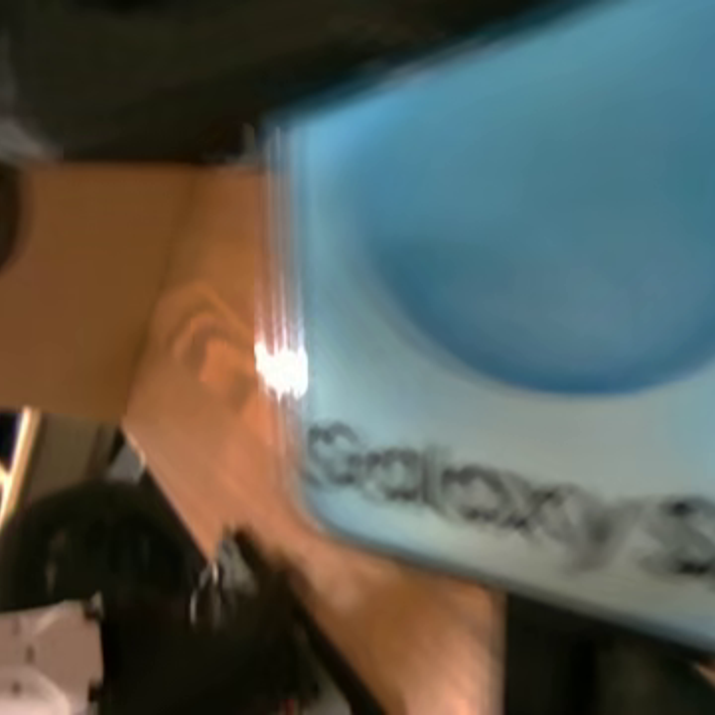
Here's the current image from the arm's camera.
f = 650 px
(1) lateral offset of the phone at (628, 245) from the gripper fingers? Tell me briefly.
Solution: Maybe 0.018 m to the right.
(2) Vertically, in the tool's frame, how far is it from the tool tip's line to the phone at (628, 245)? Tell me briefly.
Solution: Target offset 0.055 m up.
